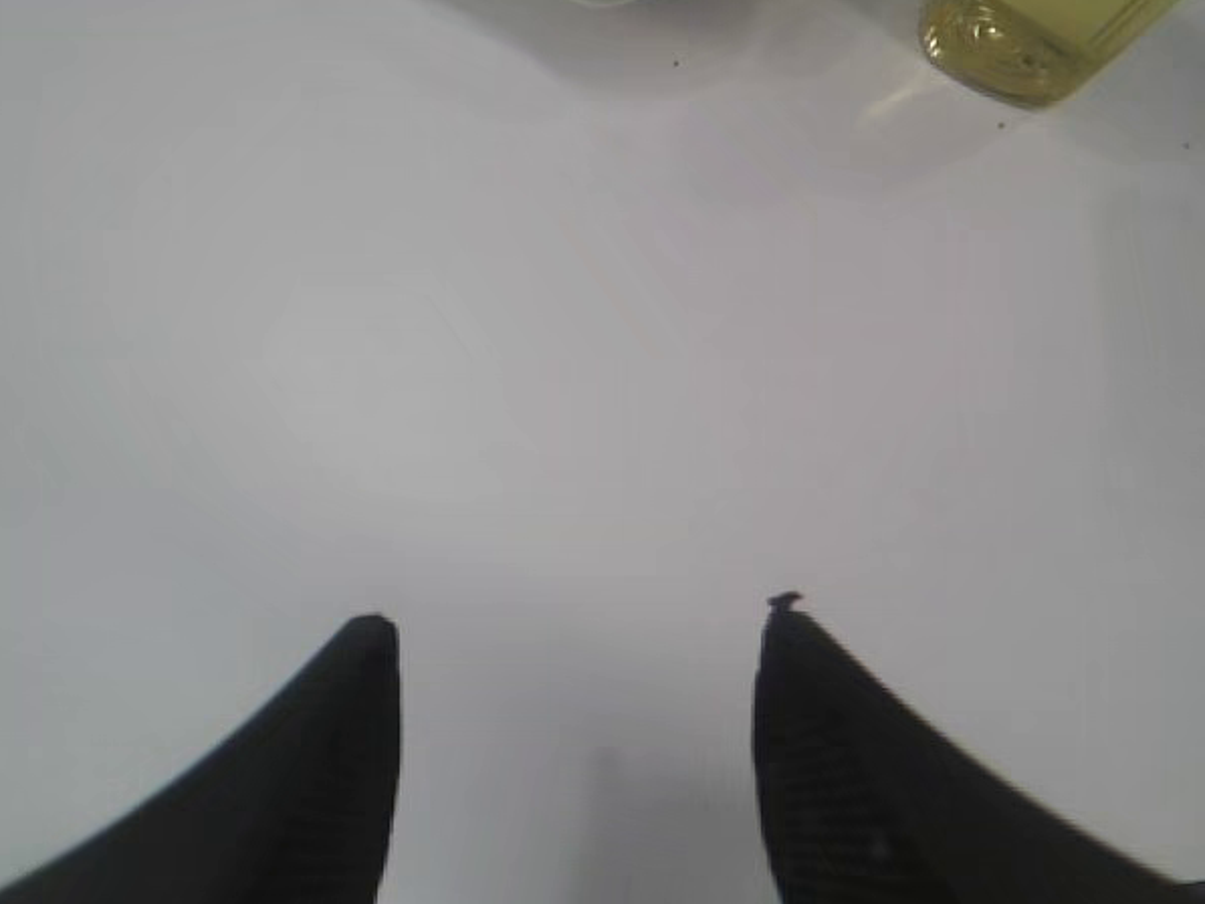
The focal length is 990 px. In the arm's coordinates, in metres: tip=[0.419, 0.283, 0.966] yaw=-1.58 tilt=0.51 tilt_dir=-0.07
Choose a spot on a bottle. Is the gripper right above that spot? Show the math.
Bottle: pixel (1024, 37)
Going straight down, the gripper lands at: (544, 607)
Offset right in the image ~ 0.153 m
Offset up in the image ~ 0.188 m
Image right, in the arm's axes = (cos(yaw), sin(yaw)) = (cos(-1.58), sin(-1.58)) = (-0.009, -1.000)
Image up, in the arm's axes = (-sin(yaw), cos(yaw)) = (1.000, -0.009)
Move = offset right * image right + offset up * image up = 0.153 * (-0.009, -1.000) + 0.188 * (1.000, -0.009) = (0.187, -0.155) m
Target = tip + move = (0.419, 0.283) + (0.187, -0.155) = (0.606, 0.128) m
Length of the move = sqrt(0.187**2 + (-0.155)**2) = 0.243 m
Lined up (within 0.02 m)? 0.243 >= 0.02, so no
